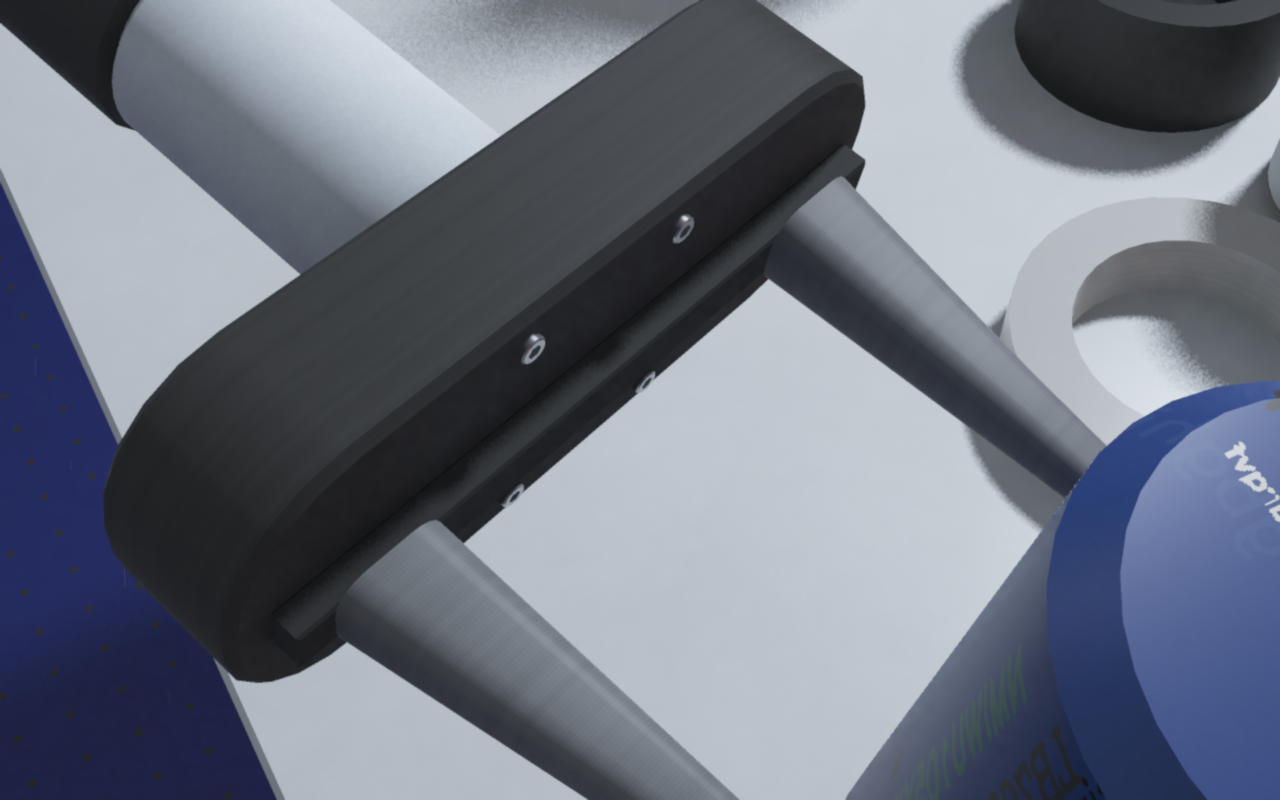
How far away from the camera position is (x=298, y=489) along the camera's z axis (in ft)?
0.664

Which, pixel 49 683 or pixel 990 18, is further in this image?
pixel 49 683

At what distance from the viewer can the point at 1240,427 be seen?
7.07 inches

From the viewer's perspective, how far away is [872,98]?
1.857ft

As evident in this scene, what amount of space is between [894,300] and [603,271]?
0.184 ft

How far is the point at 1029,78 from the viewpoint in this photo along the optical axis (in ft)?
1.872

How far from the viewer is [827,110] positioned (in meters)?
0.263

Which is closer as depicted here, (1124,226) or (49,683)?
(1124,226)

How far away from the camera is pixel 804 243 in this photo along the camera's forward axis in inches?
10.39

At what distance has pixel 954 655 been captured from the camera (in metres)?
0.213

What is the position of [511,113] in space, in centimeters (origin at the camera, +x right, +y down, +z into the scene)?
(-4.7, -10.5, 56.6)

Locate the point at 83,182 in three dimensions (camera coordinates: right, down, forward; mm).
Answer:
(-198, -77, 550)

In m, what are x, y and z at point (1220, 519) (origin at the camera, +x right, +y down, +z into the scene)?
(0.065, 0.013, 0.172)

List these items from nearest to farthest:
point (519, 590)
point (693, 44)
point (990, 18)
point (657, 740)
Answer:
point (657, 740), point (693, 44), point (519, 590), point (990, 18)

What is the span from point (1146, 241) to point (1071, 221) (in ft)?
0.079

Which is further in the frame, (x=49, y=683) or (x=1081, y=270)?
(x=49, y=683)

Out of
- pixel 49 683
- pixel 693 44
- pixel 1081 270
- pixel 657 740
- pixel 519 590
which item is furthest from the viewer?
pixel 49 683

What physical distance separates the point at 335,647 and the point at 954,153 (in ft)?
1.198

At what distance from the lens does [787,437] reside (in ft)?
1.563

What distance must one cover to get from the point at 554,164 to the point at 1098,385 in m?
0.266

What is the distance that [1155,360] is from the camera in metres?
0.491

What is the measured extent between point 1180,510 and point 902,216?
36.8cm
